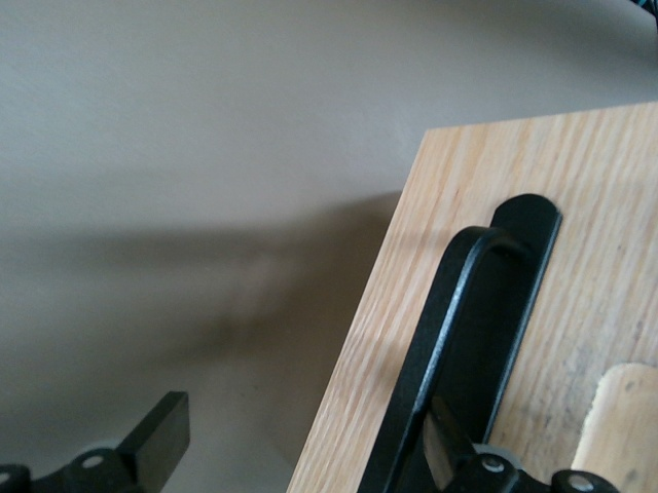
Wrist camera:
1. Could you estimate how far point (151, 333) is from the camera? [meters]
0.330 m
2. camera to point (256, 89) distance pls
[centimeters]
34.1 cm
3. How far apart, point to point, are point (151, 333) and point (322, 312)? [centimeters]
16.6 cm
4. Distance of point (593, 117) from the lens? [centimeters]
19.3 cm
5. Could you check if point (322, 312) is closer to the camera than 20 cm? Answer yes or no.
no
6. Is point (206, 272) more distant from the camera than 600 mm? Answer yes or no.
no
